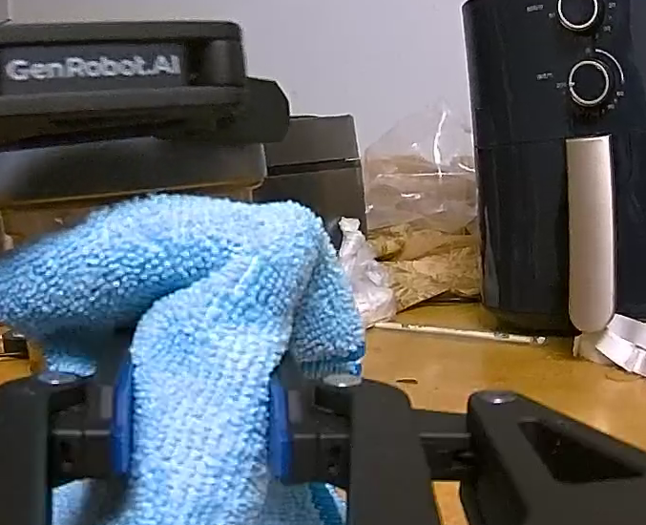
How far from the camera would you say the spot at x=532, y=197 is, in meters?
0.544 meters
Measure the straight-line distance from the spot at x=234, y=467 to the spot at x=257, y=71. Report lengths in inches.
45.5 inches
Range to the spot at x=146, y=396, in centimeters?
10.7 centimeters
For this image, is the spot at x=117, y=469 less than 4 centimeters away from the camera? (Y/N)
N
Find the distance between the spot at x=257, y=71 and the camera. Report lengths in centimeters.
119.8 centimeters
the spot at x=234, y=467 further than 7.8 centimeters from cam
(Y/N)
Y
